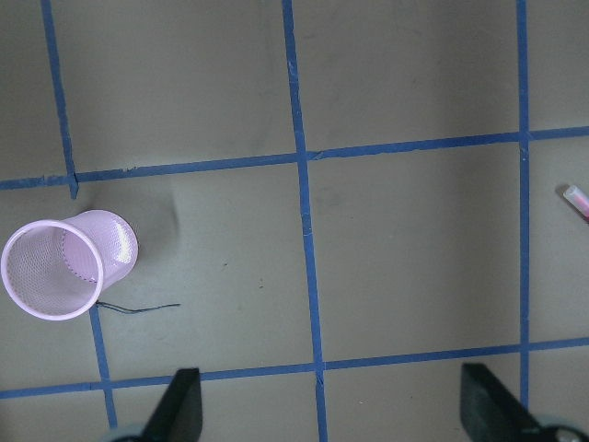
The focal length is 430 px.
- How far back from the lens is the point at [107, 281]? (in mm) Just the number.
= 397
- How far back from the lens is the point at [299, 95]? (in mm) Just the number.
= 448
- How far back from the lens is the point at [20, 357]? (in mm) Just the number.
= 491
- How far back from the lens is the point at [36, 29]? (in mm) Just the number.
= 435
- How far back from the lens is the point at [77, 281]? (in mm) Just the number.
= 454
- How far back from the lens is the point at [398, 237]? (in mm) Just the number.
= 473
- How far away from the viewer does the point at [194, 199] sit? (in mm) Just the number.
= 464
